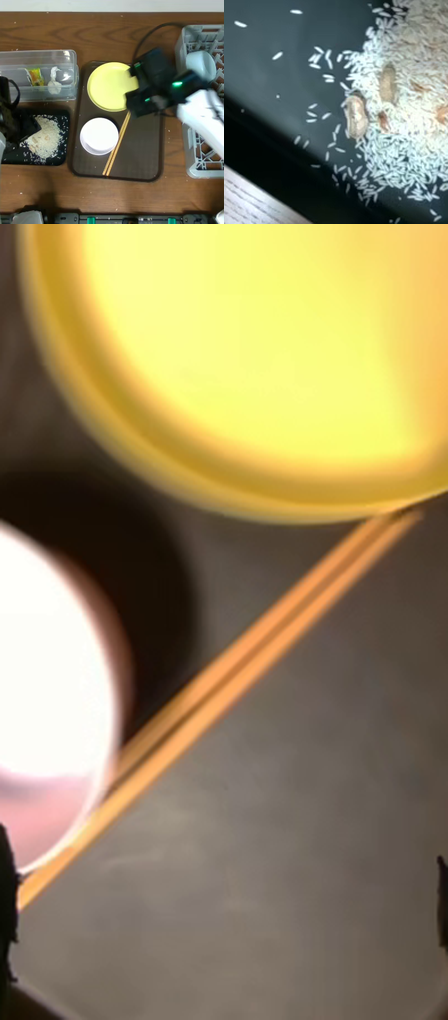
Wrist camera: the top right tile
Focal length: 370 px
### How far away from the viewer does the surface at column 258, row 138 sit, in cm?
24.3 cm.

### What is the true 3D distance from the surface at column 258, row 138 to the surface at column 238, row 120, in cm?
Somewhere around 1.7 cm.

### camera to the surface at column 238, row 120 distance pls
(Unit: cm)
Looks like 24.2 cm.

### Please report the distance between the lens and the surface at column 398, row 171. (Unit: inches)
Maybe 9.5 in.

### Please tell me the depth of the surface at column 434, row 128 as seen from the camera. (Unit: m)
It's about 0.228 m away.

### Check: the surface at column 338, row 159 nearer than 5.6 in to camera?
No.

